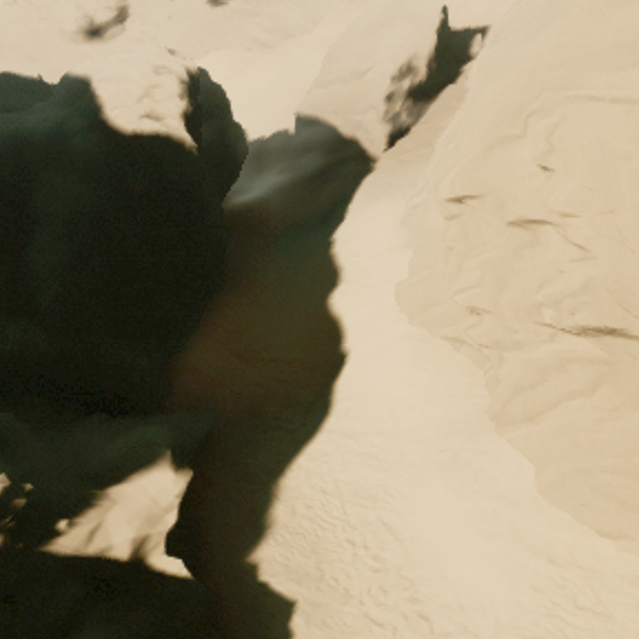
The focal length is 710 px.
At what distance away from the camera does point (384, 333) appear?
2638 centimetres

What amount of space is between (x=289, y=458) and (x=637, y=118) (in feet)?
49.5

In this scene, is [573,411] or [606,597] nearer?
[606,597]

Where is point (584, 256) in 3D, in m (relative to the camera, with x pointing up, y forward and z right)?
(1.38, 17.01, 5.76)

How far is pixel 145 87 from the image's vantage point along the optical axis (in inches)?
1246

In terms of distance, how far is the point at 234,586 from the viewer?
19.8 metres

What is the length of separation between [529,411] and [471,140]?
7.22m

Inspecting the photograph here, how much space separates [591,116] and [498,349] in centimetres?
734

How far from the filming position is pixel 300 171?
43847mm

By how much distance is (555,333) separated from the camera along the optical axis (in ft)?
61.5

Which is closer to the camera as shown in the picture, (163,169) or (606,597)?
(606,597)

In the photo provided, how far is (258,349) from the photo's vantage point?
29.6m

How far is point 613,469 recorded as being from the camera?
17259mm

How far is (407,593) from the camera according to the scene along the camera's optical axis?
61.1ft

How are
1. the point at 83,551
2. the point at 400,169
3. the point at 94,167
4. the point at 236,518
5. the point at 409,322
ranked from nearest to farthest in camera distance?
the point at 83,551
the point at 236,518
the point at 409,322
the point at 94,167
the point at 400,169

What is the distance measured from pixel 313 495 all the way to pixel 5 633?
10.5m

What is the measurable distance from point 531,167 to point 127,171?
18.9 meters

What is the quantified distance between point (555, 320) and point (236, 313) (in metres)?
15.9

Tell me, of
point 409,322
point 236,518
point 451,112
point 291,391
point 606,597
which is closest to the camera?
point 606,597

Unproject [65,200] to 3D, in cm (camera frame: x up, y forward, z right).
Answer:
(505, 2914, -1092)

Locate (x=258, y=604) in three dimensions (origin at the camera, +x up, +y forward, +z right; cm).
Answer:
(-786, 1926, -177)

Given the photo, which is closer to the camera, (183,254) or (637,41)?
(637,41)

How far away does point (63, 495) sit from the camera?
19.0 metres
